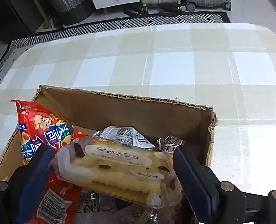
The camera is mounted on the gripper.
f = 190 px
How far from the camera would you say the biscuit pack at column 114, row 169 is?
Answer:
0.114 m from the camera.
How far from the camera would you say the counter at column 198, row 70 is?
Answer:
0.318 m from the camera.
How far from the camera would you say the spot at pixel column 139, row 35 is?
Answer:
0.402 m from the camera.
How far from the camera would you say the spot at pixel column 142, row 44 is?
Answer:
0.383 m from the camera.
